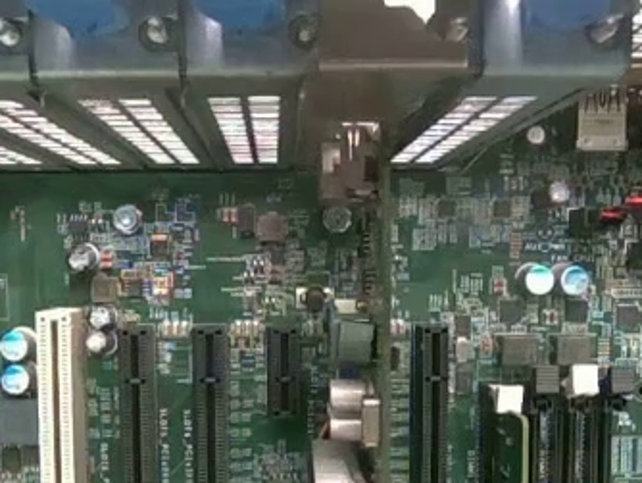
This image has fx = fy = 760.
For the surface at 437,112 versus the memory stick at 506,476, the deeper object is the memory stick at 506,476.
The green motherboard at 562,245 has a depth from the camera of 21.7 cm.
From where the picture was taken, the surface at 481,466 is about 21.3 cm away.
